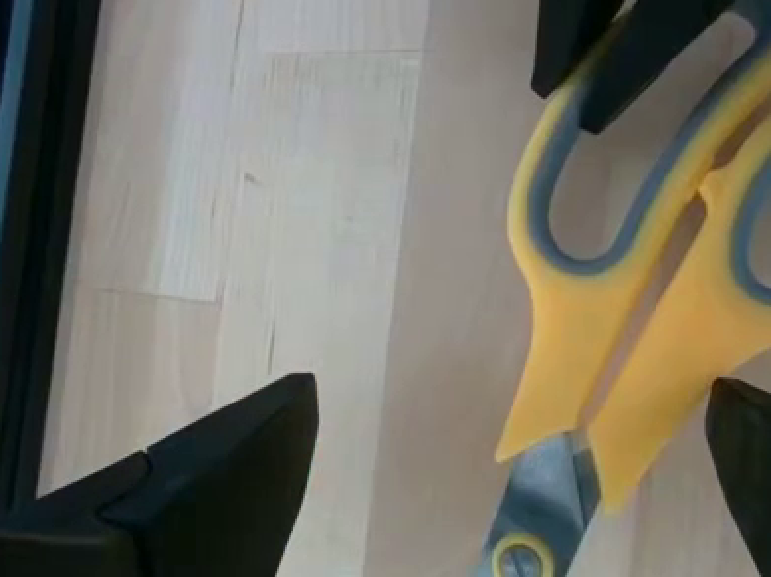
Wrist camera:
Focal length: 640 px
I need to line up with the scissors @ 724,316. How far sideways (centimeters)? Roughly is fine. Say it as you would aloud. Right four centimetres.
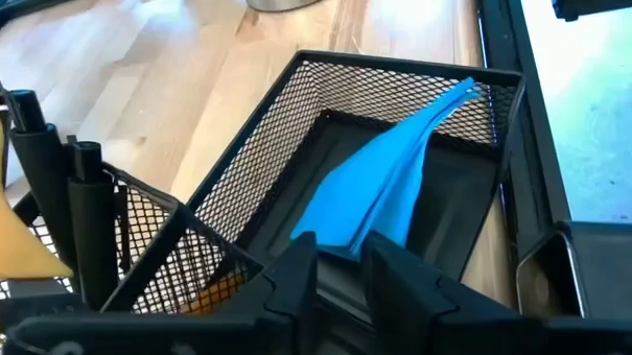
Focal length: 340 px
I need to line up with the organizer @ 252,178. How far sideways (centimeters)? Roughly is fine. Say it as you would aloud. Left four centimetres.
